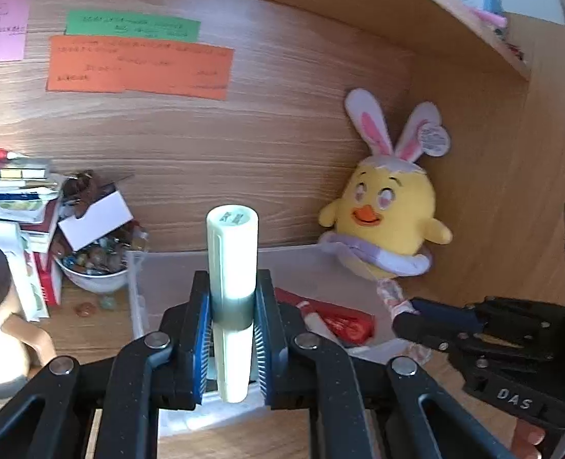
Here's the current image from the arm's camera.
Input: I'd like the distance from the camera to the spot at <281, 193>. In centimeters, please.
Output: 46.5 cm
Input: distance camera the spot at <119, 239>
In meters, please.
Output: 0.310 m
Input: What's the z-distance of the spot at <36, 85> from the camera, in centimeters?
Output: 22.7 cm
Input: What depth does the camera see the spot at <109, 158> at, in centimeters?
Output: 31.4 cm
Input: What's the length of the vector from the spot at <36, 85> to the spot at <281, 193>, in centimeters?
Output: 35.7 cm
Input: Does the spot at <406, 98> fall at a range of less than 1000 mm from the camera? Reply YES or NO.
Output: YES
